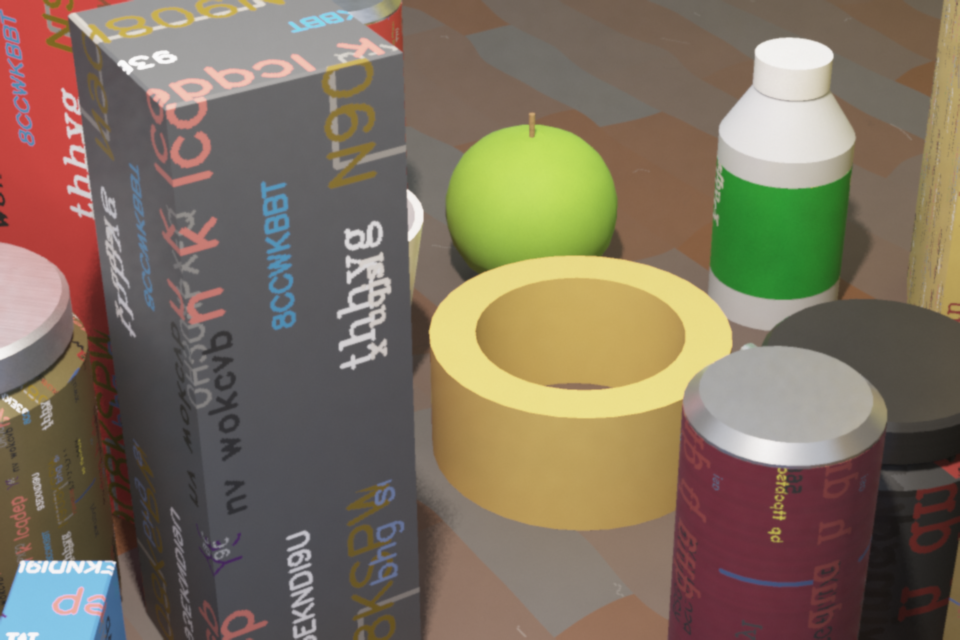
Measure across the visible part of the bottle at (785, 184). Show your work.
Physical size ≈ 5.3 cm
Edges: (716, 179), (849, 190)
Size in the image = √((849 - 716)² + (190 - 179)²) = 133 px
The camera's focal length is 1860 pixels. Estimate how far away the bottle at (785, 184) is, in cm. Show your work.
Distance from the camera = focal length · physical size / size in the image = 1860 · 5.3 / 133 = 74.1 cm
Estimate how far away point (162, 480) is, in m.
0.550
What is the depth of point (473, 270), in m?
0.803
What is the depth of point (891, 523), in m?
0.530
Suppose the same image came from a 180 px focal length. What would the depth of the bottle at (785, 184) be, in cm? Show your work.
Distance from the camera = focal length · physical size / size in the image = 180 · 5.3 / 133 = 7.2 cm
